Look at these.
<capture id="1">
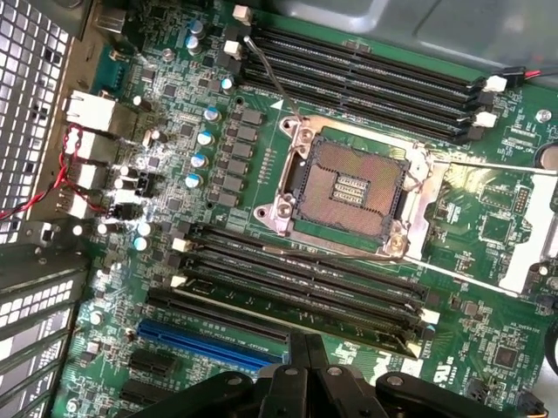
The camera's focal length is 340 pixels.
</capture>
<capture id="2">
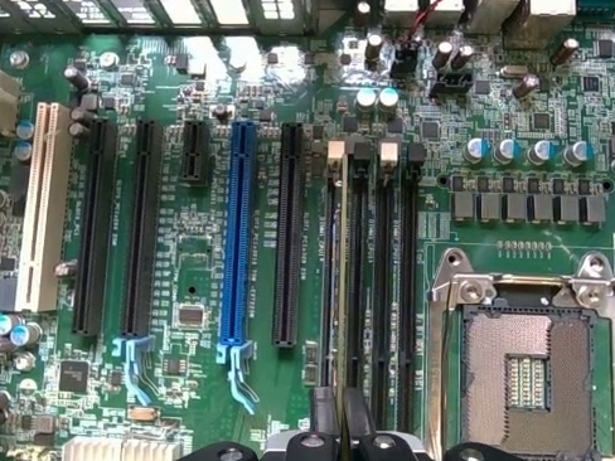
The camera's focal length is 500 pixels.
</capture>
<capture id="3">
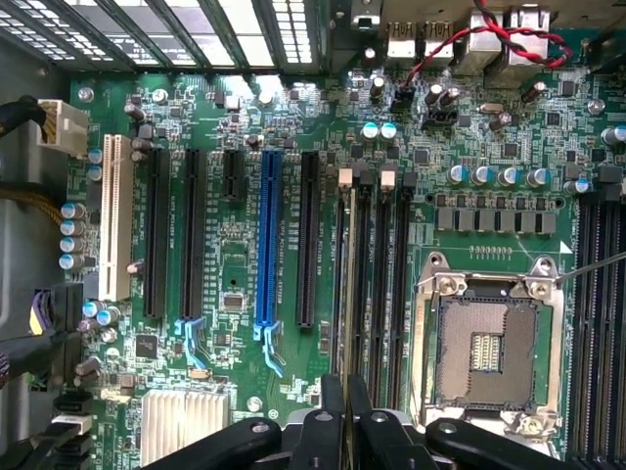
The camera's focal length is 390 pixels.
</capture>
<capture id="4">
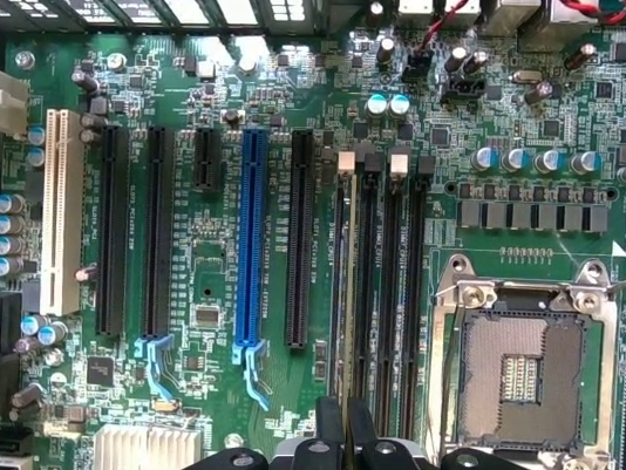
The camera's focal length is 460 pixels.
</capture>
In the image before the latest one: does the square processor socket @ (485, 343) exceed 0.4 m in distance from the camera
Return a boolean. false
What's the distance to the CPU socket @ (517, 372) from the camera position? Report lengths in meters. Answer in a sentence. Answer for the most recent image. The camera sees the CPU socket @ (517, 372) at a depth of 0.196 m.
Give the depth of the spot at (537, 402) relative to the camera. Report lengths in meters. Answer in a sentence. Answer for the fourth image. The distance from the camera to the spot at (537, 402) is 0.196 m.
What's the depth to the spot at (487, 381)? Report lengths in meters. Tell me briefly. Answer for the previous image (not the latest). The depth of the spot at (487, 381) is 0.201 m.
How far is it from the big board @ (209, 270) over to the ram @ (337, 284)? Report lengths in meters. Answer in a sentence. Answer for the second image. distance from the big board @ (209, 270) to the ram @ (337, 284) is roughly 0.053 m
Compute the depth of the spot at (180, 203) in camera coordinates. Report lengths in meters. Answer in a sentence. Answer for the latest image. Looking through the camera, the spot at (180, 203) is about 0.202 m away.
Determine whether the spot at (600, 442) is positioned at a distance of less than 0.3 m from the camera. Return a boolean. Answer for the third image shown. true
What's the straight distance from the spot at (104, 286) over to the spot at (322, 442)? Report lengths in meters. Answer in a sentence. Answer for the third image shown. The direct distance between the spot at (104, 286) and the spot at (322, 442) works out to 0.159 m.
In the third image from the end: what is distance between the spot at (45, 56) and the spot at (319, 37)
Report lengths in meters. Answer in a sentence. The 3D distance between the spot at (45, 56) and the spot at (319, 37) comes to 0.125 m.
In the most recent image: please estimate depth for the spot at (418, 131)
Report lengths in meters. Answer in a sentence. The image puts the spot at (418, 131) at a depth of 0.198 m.
